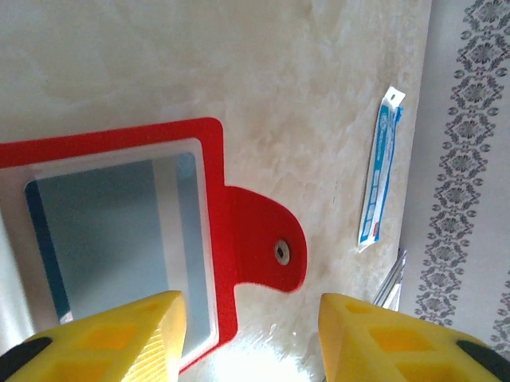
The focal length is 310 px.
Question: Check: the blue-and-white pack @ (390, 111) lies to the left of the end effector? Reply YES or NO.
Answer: NO

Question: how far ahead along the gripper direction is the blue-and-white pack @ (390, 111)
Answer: around 31 centimeters

